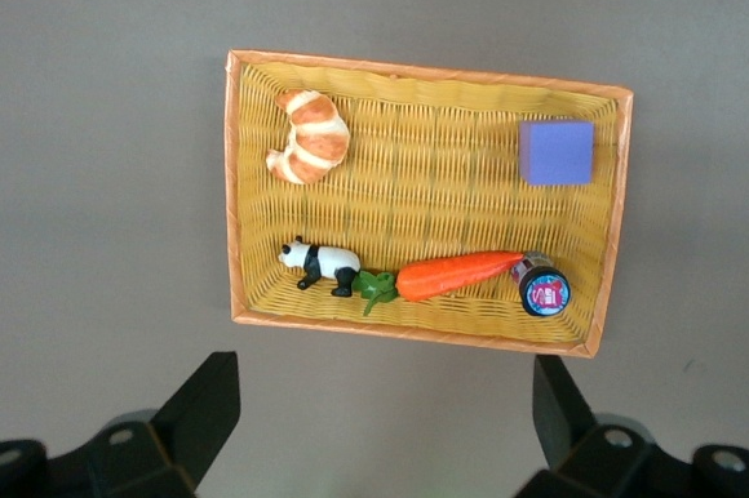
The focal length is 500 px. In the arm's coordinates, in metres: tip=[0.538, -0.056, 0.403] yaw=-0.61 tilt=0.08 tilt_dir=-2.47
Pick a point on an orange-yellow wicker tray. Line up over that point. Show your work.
Orange-yellow wicker tray: at (429, 186)
Going straight down, the gripper lands at: (416, 191)
Error right in the picture ≈ 0.015 m
Error up in the picture ≈ 0.005 m
Picture right, in the arm's axes = (cos(yaw), sin(yaw)) = (cos(-0.61), sin(-0.61)) = (0.820, -0.573)
Picture up, in the arm's axes = (-sin(yaw), cos(yaw)) = (0.573, 0.820)
Move = error right × picture right + error up × picture up = 0.015 × (0.820, -0.573) + 0.005 × (0.573, 0.820) = (0.015, -0.004) m
Goal = tip + move = (0.538, -0.056) + (0.015, -0.004) = (0.553, -0.060) m
Distance to move = √(0.015² + (-0.004)²) = 0.016 m
Lined up before the move (within 0.02 m)? 0.016 < 0.02, so yes
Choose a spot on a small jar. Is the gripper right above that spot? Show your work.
Small jar: at (544, 285)
Going straight down, the gripper lands at: (416, 191)
Error right in the picture ≈ 0.127 m
Error up in the picture ≈ -0.082 m
Picture right, in the arm's axes = (cos(yaw), sin(yaw)) = (cos(-0.61), sin(-0.61)) = (0.820, -0.573)
Picture up, in the arm's axes = (-sin(yaw), cos(yaw)) = (0.573, 0.820)
Move = error right × picture right + error up × picture up = 0.127 × (0.820, -0.573) + (-0.082) × (0.573, 0.820) = (0.057, -0.140) m
Goal = tip + move = (0.538, -0.056) + (0.057, -0.140) = (0.595, -0.196) m
Distance to move = √(0.057² + (-0.140)²) = 0.151 m
Lined up (within 0.02 m)? 0.151 ≥ 0.02, so no
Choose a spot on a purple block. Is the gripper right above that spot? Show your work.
Purple block: at (555, 147)
Going straight down, the gripper lands at: (416, 191)
Error right in the picture ≈ 0.137 m
Error up in the picture ≈ 0.052 m
Picture right, in the arm's axes = (cos(yaw), sin(yaw)) = (cos(-0.61), sin(-0.61)) = (0.820, -0.573)
Picture up, in the arm's axes = (-sin(yaw), cos(yaw)) = (0.573, 0.820)
Move = error right × picture right + error up × picture up = 0.137 × (0.820, -0.573) + 0.052 × (0.573, 0.820) = (0.142, -0.036) m
Goal = tip + move = (0.538, -0.056) + (0.142, -0.036) = (0.680, -0.092) m
Distance to move = √(0.142² + (-0.036)²) = 0.146 m
Lined up (within 0.02 m)? 0.146 ≥ 0.02, so no
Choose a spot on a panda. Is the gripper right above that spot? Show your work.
Panda: at (323, 261)
Going straight down, the gripper lands at: (416, 191)
Error right in the picture ≈ -0.102 m
Error up in the picture ≈ -0.071 m
Picture right, in the arm's axes = (cos(yaw), sin(yaw)) = (cos(-0.61), sin(-0.61)) = (0.820, -0.573)
Picture up, in the arm's axes = (-sin(yaw), cos(yaw)) = (0.573, 0.820)
Move = error right × picture right + error up × picture up = -0.102 × (0.820, -0.573) + (-0.071) × (0.573, 0.820) = (-0.124, 0.000) m
Goal = tip + move = (0.538, -0.056) + (-0.124, 0.000) = (0.414, -0.056) m
Distance to move = √((-0.124)² + 0.000²) = 0.124 m
Lined up (within 0.02 m)? 0.124 ≥ 0.02, so no
